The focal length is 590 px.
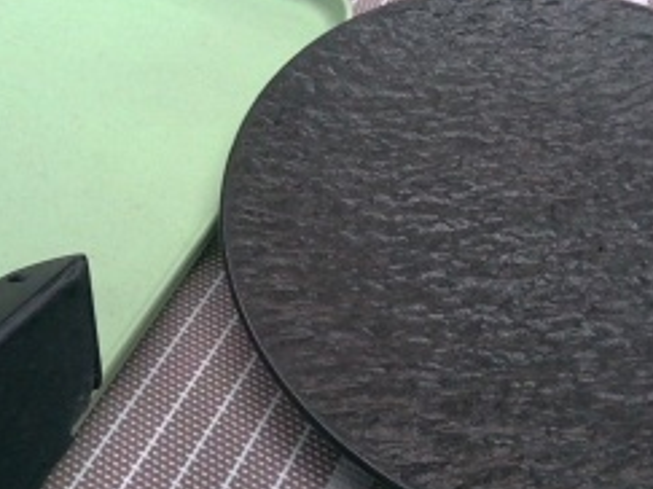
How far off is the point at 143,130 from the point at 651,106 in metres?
0.193

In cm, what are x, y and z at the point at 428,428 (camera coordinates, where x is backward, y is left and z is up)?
(-15.2, -2.7, -4.8)

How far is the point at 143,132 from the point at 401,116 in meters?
0.101

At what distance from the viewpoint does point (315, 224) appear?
7.36 inches

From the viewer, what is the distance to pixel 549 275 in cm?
18.3

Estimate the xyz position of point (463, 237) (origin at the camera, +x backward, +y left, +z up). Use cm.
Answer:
(-19.0, -4.5, 0.2)

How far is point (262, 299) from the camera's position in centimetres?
16.8

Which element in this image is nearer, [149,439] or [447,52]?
[149,439]

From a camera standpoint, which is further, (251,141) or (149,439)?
(251,141)

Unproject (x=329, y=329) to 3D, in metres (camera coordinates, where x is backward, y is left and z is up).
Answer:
(-0.167, -0.001, -0.024)

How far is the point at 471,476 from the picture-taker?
144 millimetres

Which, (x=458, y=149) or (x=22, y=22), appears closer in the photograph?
(x=458, y=149)

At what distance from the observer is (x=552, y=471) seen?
14.6cm

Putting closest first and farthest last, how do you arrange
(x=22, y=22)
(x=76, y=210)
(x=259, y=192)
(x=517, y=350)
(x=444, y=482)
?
1. (x=444, y=482)
2. (x=517, y=350)
3. (x=259, y=192)
4. (x=76, y=210)
5. (x=22, y=22)

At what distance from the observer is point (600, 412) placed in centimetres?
15.7

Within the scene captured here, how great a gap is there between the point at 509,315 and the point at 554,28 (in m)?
0.127

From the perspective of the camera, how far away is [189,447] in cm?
16.8

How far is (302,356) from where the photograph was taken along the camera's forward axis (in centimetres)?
16.0

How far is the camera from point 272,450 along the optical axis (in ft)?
0.547

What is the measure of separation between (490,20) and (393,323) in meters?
0.138

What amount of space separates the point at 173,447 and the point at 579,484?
10.9 centimetres

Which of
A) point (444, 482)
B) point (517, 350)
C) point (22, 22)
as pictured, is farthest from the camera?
point (22, 22)

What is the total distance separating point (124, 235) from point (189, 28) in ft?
0.365
